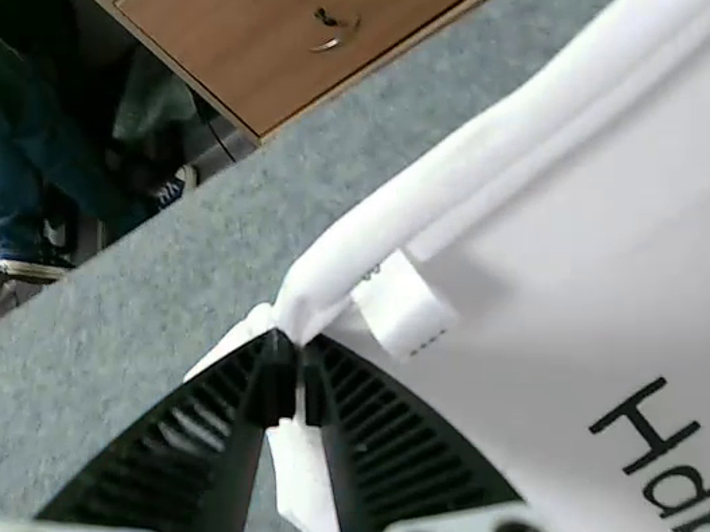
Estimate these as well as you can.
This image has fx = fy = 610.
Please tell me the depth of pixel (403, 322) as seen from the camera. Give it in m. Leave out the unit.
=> 0.145
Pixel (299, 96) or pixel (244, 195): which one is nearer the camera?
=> pixel (244, 195)
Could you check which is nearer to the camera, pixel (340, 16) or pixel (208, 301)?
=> pixel (208, 301)
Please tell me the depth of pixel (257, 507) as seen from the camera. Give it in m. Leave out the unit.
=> 0.303
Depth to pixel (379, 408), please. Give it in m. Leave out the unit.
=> 0.107
